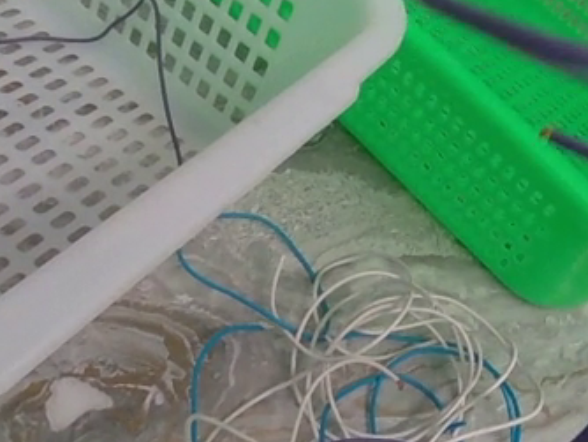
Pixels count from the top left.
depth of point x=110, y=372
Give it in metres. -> Roughly 0.256 metres from the viewpoint.
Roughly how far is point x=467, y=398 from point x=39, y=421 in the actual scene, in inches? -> Close to 6.5 inches.
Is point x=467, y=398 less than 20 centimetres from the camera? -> No.
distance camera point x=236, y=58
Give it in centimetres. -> 30.4 centimetres, roughly.
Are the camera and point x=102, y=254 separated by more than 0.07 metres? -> Yes.
